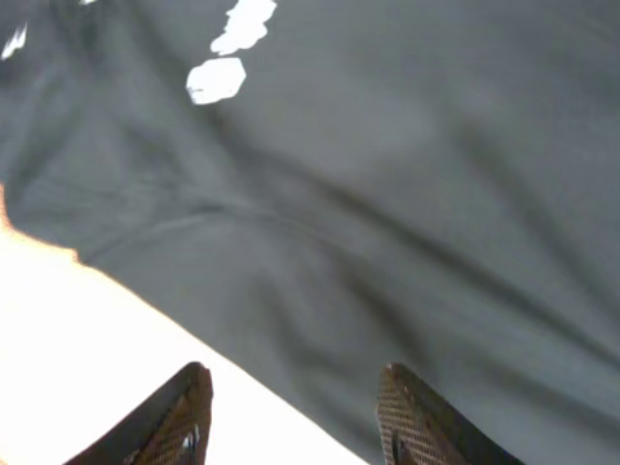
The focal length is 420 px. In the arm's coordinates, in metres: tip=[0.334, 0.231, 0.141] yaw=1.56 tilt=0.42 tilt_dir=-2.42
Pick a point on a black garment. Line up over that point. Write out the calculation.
Black garment: pixel (428, 208)
Where the gripper would land: (369, 262)
Error right in the image: about 0.030 m
Error up in the image: about 0.031 m
Image right, in the arm's axes = (cos(yaw), sin(yaw)) = (cos(1.56), sin(1.56)) = (0.011, 1.000)
Image up, in the arm's axes = (-sin(yaw), cos(yaw)) = (-1.000, 0.011)
Move = error right * image right + error up * image up = 0.030 * (0.011, 1.000) + 0.031 * (-1.000, 0.011) = (-0.031, 0.030) m
New position = tip + move = (0.334, 0.231) + (-0.031, 0.030) = (0.303, 0.261) m
Length of the move = sqrt((-0.031)^2 + 0.030^2) = 0.043 m
Lined up before the move (within 0.02 m)? 0.043 >= 0.02, so no
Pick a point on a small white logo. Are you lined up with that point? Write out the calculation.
Small white logo: pixel (14, 44)
Where the gripper would land: (369, 262)
Error right in the image: about -0.259 m
Error up in the image: about 0.141 m
Image right, in the arm's axes = (cos(yaw), sin(yaw)) = (cos(1.56), sin(1.56)) = (0.011, 1.000)
Image up, in the arm's axes = (-sin(yaw), cos(yaw)) = (-1.000, 0.011)
Move = error right * image right + error up * image up = -0.259 * (0.011, 1.000) + 0.141 * (-1.000, 0.011) = (-0.144, -0.257) m
New position = tip + move = (0.334, 0.231) + (-0.144, -0.257) = (0.190, -0.026) m
Length of the move = sqrt((-0.144)^2 + (-0.257)^2) = 0.295 m
Lined up (within 0.02 m)? 0.295 >= 0.02, so no
